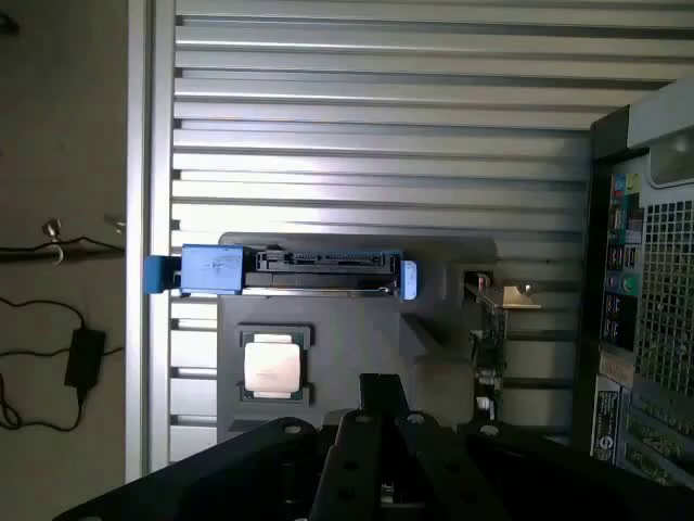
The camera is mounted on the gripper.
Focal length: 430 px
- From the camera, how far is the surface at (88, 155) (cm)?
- Roughly 119.4 cm
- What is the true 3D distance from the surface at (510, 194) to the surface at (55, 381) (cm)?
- Roughly 139.8 cm
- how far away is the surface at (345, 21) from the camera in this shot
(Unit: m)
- Roughly 0.335 m
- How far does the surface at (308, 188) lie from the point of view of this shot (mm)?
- Roughly 340 mm
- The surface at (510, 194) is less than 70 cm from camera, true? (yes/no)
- Yes
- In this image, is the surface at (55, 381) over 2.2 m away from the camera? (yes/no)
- No
